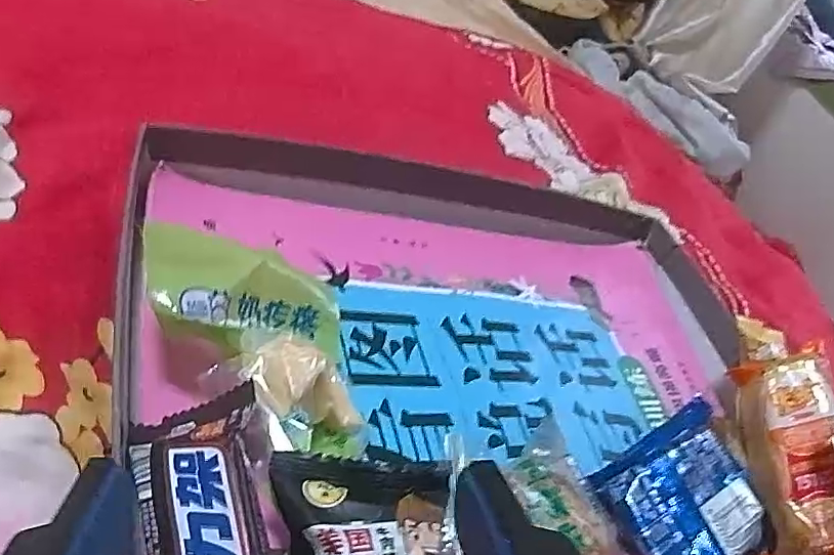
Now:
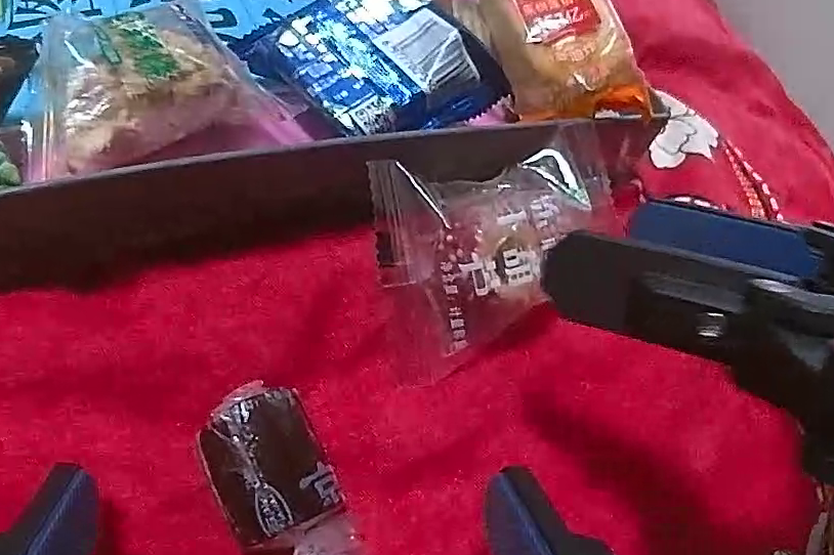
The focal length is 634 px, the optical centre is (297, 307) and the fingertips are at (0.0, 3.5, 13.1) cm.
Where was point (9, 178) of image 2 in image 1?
out of view
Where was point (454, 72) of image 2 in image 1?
[752, 545]
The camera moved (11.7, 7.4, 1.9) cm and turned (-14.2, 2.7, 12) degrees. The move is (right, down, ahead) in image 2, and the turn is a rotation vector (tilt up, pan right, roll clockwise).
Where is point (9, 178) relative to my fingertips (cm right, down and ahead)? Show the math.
In image 1: out of view, so can't triangulate
Depth by eye ≈ 14.0 cm
Right of the camera ≈ -7.0 cm
Down from the camera ≈ -3.1 cm
Offset = (right, down, depth) - fingertips = (-7.0, -3.1, 14.0) - (0.0, 3.5, 13.1) = (-7.0, -6.6, 0.9) cm
If I closed now, would that point be between the fingertips? no
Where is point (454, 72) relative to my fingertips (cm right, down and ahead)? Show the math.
In image 1: (752, 545)
Lens distortion: too large to triangulate
Depth by eye ≈ 17.3 cm
Right of the camera ≈ 4.6 cm
Down from the camera ≈ -6.9 cm
Offset = (right, down, depth) - fingertips = (4.6, -6.9, 17.3) - (0.0, 3.5, 13.1) = (4.6, -10.4, 4.2) cm
If I closed now, would that point be between the fingertips? no
